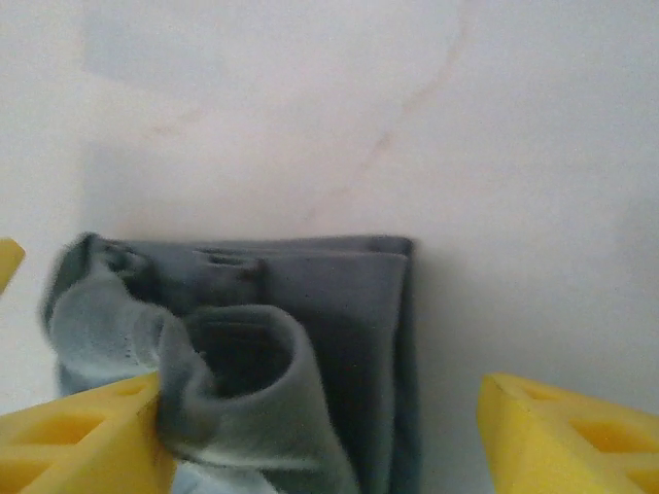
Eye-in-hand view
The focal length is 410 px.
1. how much behind the point at (540,42) is the point at (164,136)
Use centimetres.
13.5 centimetres.
2. What's the camera depth reading for the point at (16,41)? Use centimetres.
44.7 centimetres.
3. As seen in the photo, which lies farther from the camera: the point at (618,301) or the point at (85,241)?
The point at (85,241).
4. distance camera the point at (657,317)
Use centimetres.
10.7 centimetres.
5. Estimate the distance between the camera and the point at (575,365). Use centimetres.
11.9 centimetres.
